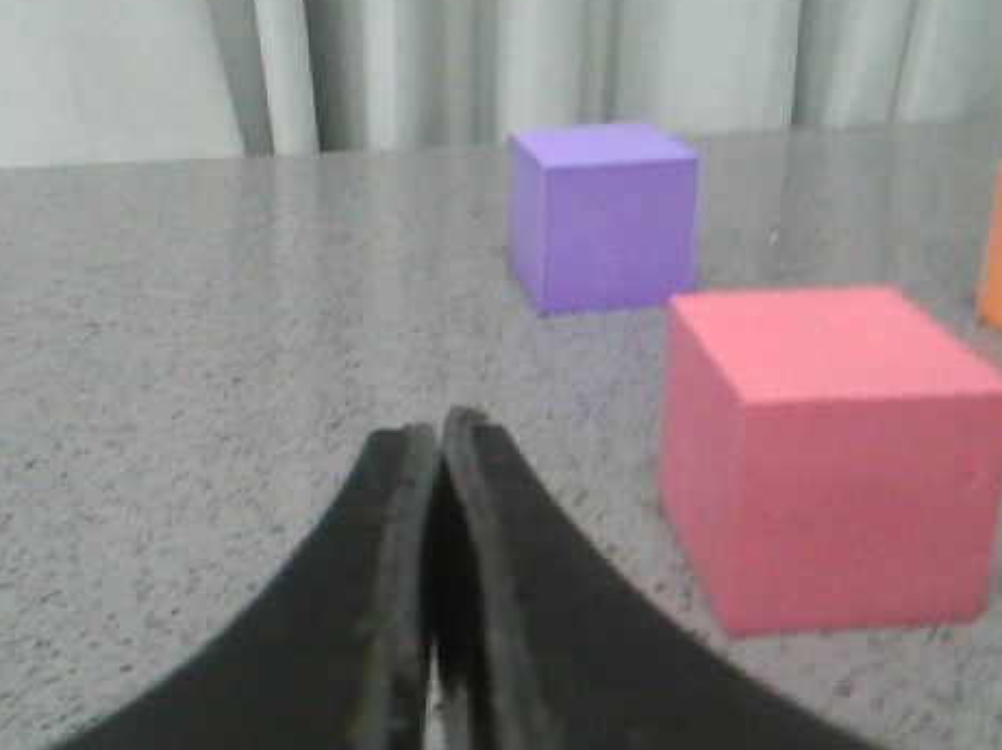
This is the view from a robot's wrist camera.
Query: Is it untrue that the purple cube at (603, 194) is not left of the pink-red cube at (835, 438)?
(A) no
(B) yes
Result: B
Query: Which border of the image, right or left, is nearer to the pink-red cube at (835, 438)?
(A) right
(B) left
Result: A
